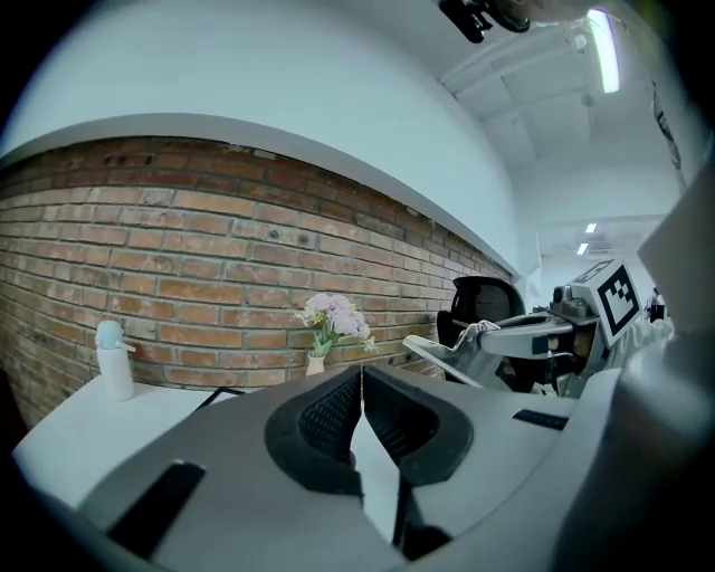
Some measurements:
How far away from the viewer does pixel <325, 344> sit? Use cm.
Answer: Roughly 40.3cm
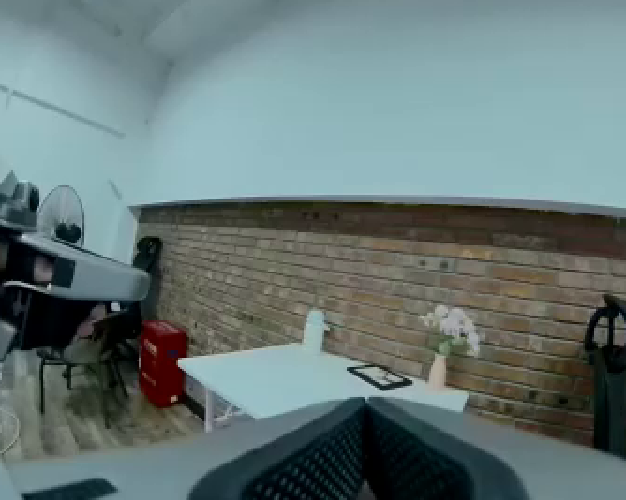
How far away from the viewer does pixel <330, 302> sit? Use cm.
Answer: Roughly 123.5cm
